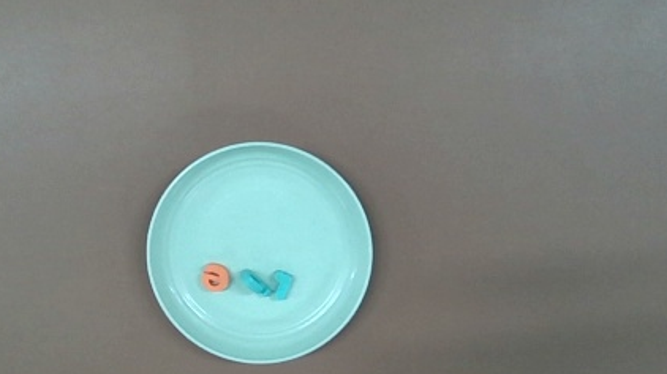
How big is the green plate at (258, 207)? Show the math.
Real span ≈ 19.8 cm
Edges: (147, 252), (372, 252)
Apparent span = 372 - 147 = 225 px
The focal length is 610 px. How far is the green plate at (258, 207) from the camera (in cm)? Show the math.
Distance from the camera = focal length × real span / apparent span = 610 × 19.8 / 225 = 53.7 cm
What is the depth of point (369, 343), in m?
0.572
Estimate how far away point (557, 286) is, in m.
0.557
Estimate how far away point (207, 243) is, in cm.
55.7
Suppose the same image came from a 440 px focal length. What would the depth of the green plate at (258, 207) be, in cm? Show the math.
Distance from the camera = focal length × real span / apparent span = 440 × 19.8 / 225 = 38.7 cm
